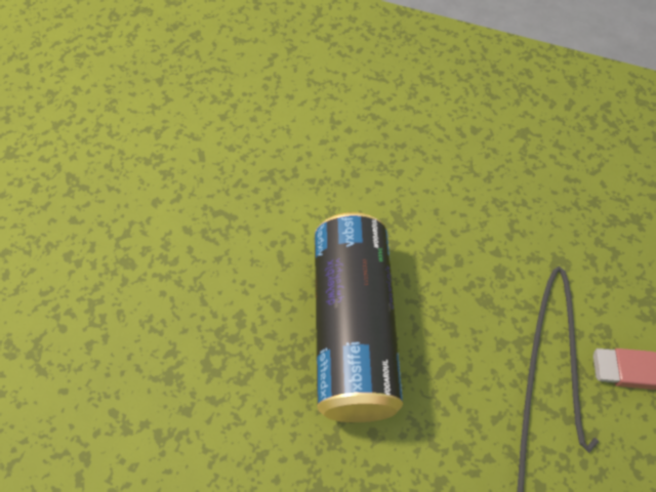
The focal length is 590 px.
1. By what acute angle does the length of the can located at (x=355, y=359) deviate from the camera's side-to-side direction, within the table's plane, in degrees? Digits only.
89
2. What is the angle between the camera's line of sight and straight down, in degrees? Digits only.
30
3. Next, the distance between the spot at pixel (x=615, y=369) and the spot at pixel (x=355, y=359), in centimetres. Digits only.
18
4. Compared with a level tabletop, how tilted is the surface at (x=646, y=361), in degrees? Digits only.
0
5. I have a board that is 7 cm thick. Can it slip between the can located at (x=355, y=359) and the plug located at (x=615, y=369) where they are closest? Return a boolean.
true
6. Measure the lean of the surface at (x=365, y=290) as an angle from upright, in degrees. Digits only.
77
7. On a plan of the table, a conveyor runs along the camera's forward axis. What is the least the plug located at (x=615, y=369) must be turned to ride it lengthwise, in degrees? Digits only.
85
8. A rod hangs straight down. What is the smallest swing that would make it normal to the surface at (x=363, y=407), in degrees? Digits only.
89
